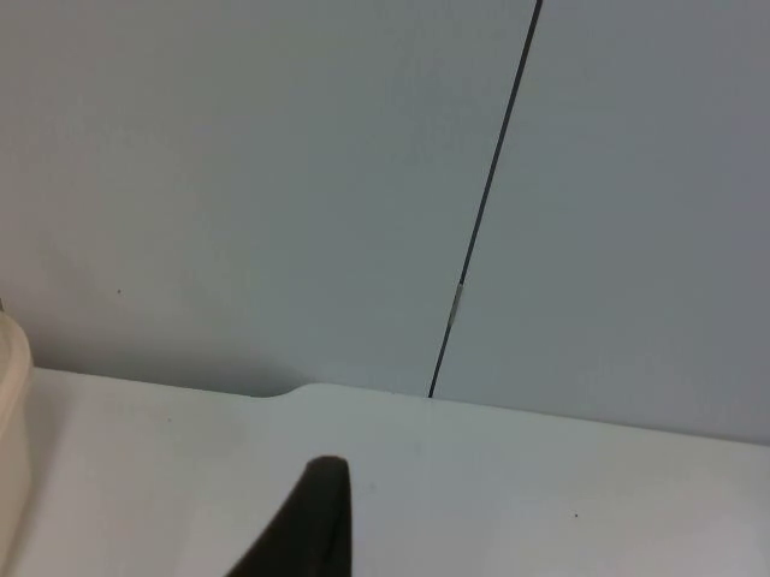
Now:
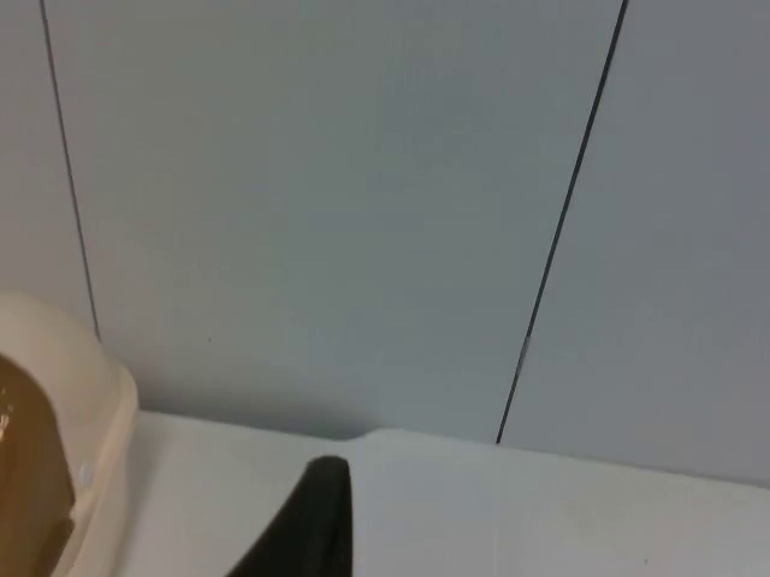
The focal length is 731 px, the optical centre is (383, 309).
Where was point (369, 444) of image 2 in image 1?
[296, 400]
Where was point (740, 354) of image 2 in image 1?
[675, 301]
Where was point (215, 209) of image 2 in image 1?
[113, 146]
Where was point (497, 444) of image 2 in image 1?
[430, 396]
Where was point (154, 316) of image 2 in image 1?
[53, 266]
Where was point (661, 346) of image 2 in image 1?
[596, 294]
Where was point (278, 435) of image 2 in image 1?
[198, 393]
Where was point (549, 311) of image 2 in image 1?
[481, 259]
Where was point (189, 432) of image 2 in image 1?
[99, 391]
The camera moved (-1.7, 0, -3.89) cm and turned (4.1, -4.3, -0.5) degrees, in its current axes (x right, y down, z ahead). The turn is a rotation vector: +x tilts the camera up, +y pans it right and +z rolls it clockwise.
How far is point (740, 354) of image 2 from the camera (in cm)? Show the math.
Match in image 1: (675, 301)
Lens distortion: small
Corrected for the turn = (675, 301) rotated by (-4.1, 4.3, 0.5) degrees = (741, 357)
Shift in y = 357 − 354 = 3 px, too small to triangulate
Depth ≈ 59.9 cm
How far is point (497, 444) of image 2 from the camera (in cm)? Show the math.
Match in image 1: (430, 396)
Lens distortion: small
Corrected for the turn = (430, 396) rotated by (-4.1, 4.3, 0.5) degrees = (485, 451)
Shift in x = 485 − 497 = -12 px
Pixels from centre = 485 − 383 = 102 px
Depth = (focal length × move right − pixels from centre × move ahead) ÷ shift = (731 × (-1.7) − 102 × (-3.89)) ÷ (-12) = (-1242.7 − (-396.78)) ÷ (-12) = -845.92 ÷ (-12) = 70.5 cm
